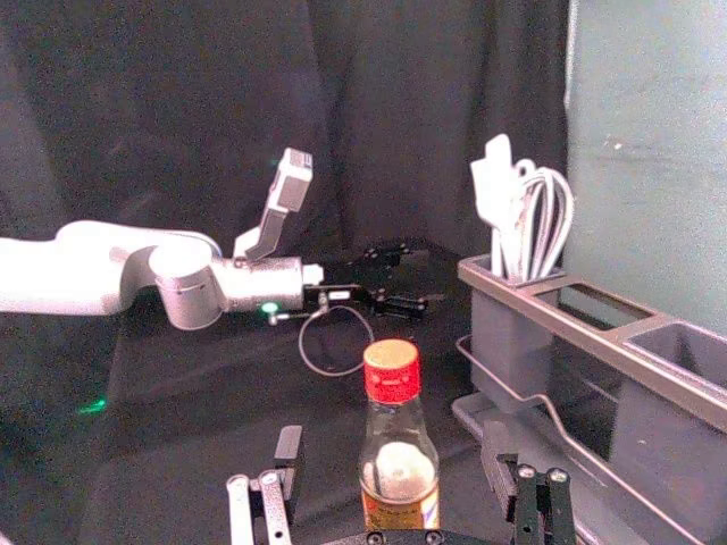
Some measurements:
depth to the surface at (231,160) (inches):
31.6
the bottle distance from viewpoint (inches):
9.2
